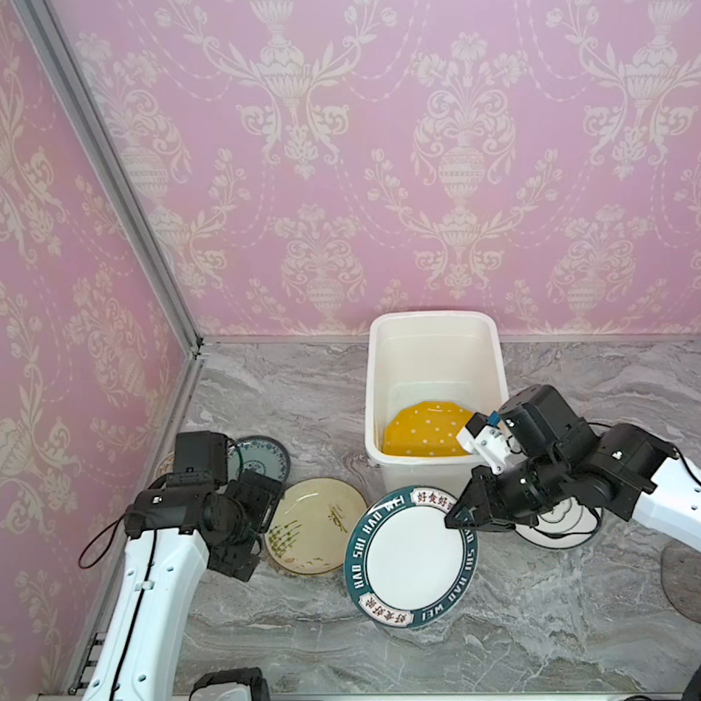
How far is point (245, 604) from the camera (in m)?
0.872
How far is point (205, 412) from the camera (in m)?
1.113
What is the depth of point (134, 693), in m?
0.415
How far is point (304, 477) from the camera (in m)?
1.012
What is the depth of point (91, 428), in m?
0.921
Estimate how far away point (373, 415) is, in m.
0.886
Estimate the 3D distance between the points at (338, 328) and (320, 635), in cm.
66.7
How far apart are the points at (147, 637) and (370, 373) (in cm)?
55.8
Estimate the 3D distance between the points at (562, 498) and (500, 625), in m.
0.344
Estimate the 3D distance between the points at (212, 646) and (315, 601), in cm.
16.1
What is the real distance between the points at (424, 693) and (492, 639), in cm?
12.7
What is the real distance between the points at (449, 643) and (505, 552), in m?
0.172
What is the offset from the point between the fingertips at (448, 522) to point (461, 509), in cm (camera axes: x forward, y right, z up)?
-1.5, 1.5, 2.0
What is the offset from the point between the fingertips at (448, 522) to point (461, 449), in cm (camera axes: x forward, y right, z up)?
-0.6, 1.7, 9.5
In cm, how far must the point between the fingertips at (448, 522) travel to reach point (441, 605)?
10.5
